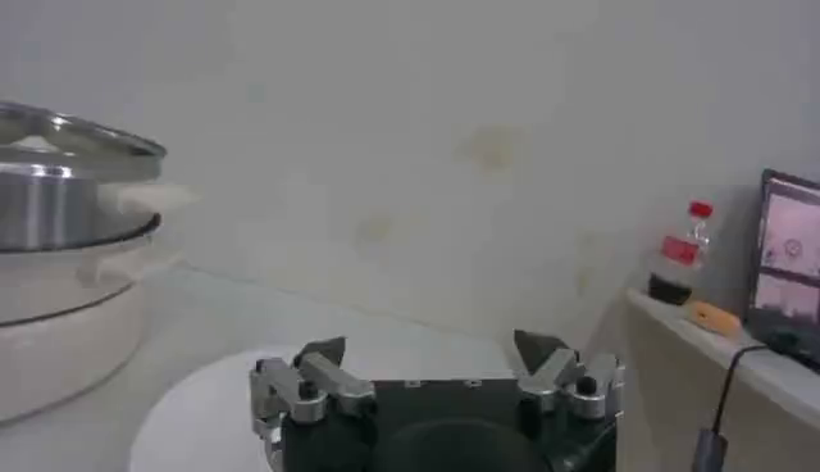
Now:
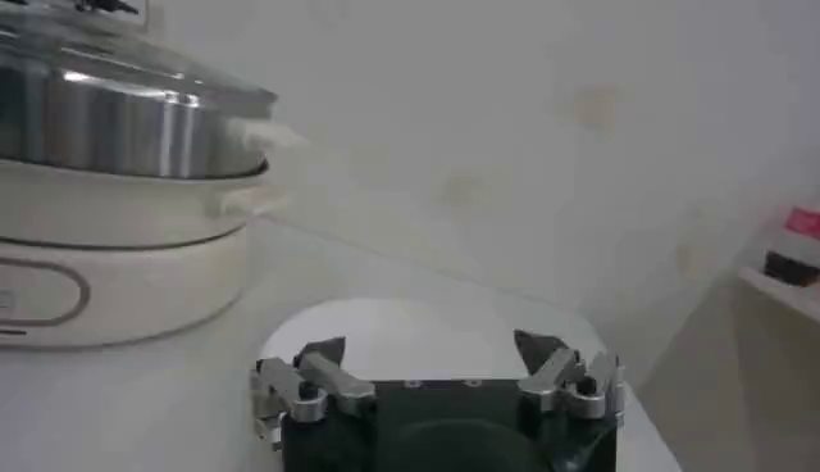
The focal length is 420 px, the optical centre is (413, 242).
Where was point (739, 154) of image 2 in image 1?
[620, 189]
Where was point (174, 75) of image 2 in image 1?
[42, 149]
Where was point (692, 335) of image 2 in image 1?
[593, 353]
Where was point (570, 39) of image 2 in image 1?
[466, 87]
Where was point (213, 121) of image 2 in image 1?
[88, 189]
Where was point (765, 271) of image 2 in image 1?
[649, 291]
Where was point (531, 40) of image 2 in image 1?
[431, 87]
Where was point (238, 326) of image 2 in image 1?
[132, 387]
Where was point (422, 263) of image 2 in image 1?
[339, 299]
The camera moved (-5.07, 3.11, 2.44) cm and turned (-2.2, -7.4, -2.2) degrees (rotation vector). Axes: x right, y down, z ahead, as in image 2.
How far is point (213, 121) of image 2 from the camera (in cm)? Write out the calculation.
Match in image 1: (88, 189)
Lens distortion: small
Without the rotation = (88, 189) rotated by (2.2, 7.4, 2.2) degrees = (168, 167)
Shift in y = 167 - 121 = 46 px
Pixels from centre = 167 - 242 = -75 px
Depth = (focal length × move down - pixels from centre × move ahead) / shift = (420 × 3.11 - (-75) × 2.44) / 46 = (1306.2 - (-183)) / 46 = 1489.2 / 46 = 32.4 cm
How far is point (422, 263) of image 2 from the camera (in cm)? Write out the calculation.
Match in image 1: (339, 299)
Lens distortion: small
Without the rotation = (339, 299) rotated by (2.2, 7.4, 2.2) degrees = (392, 280)
Shift in x = 392 - 422 = -30 px
Pixels from centre = 392 - 413 = -21 px
Depth = (focal length × move right - pixels from centre × move ahead) / shift = (420 × (-5.07) - (-21) × 2.44) / (-30) = (-2129.4 - (-51.24)) / (-30) = -2078.16 / (-30) = 69.3 cm
